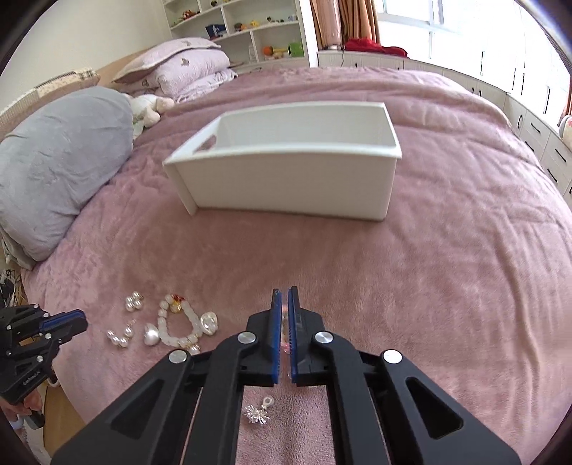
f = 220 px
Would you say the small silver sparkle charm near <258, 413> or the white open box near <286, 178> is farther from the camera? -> The white open box.
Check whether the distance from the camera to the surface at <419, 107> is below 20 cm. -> No.
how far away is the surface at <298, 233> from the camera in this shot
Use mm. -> 255 mm.
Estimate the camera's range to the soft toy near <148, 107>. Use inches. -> 29.9 in.
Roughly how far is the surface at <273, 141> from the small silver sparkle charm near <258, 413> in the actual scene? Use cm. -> 39.6 cm.
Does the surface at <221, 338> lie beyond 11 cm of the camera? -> Yes.
